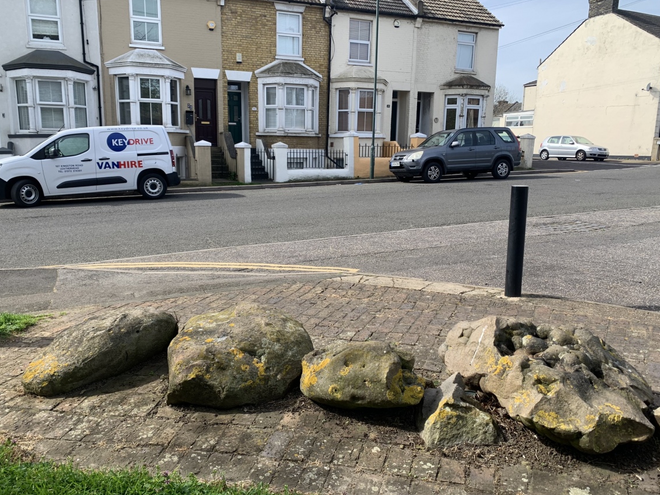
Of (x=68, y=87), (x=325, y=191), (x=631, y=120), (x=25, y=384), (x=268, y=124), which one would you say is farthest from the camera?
(x=631, y=120)

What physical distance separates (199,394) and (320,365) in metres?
0.73

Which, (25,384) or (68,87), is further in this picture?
(68,87)

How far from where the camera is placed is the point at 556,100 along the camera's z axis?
42920 mm

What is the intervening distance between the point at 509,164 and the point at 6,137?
1870 cm

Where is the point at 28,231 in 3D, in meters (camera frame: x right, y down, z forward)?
(-5.70, -0.30, 10.64)

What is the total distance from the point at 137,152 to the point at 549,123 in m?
36.3

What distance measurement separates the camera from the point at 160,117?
22.5m

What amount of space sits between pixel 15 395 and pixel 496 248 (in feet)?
22.2

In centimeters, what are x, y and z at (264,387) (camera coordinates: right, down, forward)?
(-39, 83, 337)

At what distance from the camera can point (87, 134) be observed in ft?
50.5

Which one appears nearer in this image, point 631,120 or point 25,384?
point 25,384

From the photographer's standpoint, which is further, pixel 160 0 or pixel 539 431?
pixel 160 0

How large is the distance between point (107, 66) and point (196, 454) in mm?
21973

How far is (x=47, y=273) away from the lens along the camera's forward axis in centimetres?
734

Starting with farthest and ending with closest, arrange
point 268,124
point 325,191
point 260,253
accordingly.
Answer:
point 268,124 → point 325,191 → point 260,253

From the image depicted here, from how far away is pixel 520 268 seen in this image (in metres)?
5.59

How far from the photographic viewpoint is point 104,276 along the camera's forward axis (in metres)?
7.13

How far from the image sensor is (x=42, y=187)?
14852 millimetres

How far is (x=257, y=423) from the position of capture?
319 cm

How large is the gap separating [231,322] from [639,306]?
4.19 meters

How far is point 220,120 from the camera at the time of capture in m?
24.2

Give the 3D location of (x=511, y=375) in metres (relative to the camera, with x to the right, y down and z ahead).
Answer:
(0.99, 0.70, 3.10)
